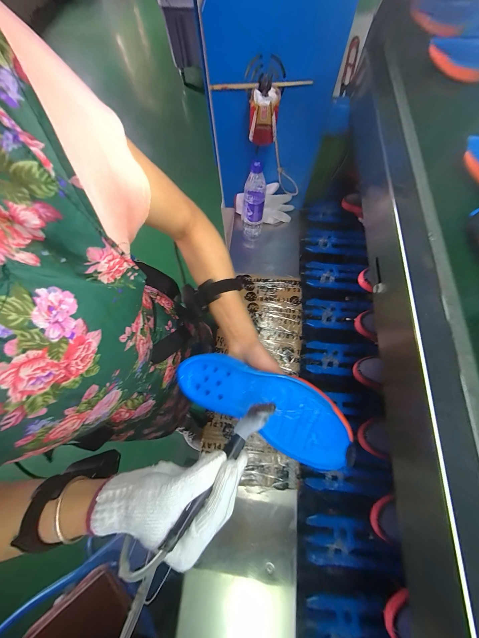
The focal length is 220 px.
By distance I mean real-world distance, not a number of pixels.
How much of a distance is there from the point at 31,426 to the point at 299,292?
0.643 m

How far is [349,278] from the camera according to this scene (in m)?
0.734

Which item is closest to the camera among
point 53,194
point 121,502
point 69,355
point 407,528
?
point 53,194

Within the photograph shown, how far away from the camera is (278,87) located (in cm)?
49.2

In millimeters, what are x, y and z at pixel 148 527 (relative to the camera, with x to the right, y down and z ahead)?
(-86, 197, 210)

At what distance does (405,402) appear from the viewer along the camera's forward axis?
526 mm

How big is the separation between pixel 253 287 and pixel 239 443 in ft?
1.660

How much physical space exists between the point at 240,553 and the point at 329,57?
45.07 inches

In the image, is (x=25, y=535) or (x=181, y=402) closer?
(x=25, y=535)

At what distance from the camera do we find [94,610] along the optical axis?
0.765 metres

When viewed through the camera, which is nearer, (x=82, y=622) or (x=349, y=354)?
(x=349, y=354)

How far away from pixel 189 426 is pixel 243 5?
149.2 cm

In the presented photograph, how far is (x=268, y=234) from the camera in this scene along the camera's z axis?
0.797m

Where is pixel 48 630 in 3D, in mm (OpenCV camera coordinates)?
(-601, 979, 699)

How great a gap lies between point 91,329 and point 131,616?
449 millimetres

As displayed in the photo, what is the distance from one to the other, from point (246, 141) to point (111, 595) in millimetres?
1610

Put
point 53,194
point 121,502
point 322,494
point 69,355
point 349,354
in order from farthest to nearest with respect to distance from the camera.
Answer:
1. point 322,494
2. point 349,354
3. point 121,502
4. point 69,355
5. point 53,194

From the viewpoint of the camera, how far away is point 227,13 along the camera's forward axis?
0.626m

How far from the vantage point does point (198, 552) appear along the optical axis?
0.203m

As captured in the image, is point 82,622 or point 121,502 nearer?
point 121,502

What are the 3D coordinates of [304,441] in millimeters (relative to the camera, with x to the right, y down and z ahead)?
(85, 160, 290)

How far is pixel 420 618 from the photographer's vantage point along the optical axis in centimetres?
37.4

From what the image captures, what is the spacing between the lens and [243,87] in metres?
0.500
